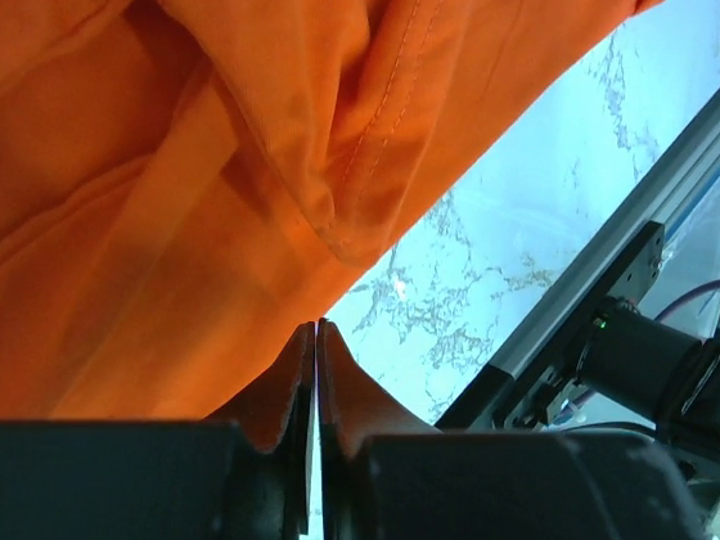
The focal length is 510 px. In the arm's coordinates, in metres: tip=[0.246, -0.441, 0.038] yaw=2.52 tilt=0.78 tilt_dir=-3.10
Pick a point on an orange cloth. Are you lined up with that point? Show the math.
Orange cloth: at (160, 157)
Going straight down, the gripper lands at: (273, 307)
Error right in the picture ~ -0.037 m
Error up in the picture ~ 0.056 m
Picture right, in the arm's axes = (cos(yaw), sin(yaw)) = (cos(2.52), sin(2.52)) = (-0.813, 0.582)
Picture up, in the arm's axes = (-sin(yaw), cos(yaw)) = (-0.582, -0.813)
Move = error right * picture right + error up * picture up = -0.037 * (-0.813, 0.582) + 0.056 * (-0.582, -0.813) = (-0.003, -0.067) m
Goal = tip + move = (0.246, -0.441) + (-0.003, -0.067) = (0.243, -0.508) m
Length of the move = sqrt((-0.003)**2 + (-0.067)**2) = 0.067 m
Lined up (within 0.02 m)? 0.067 >= 0.02, so no
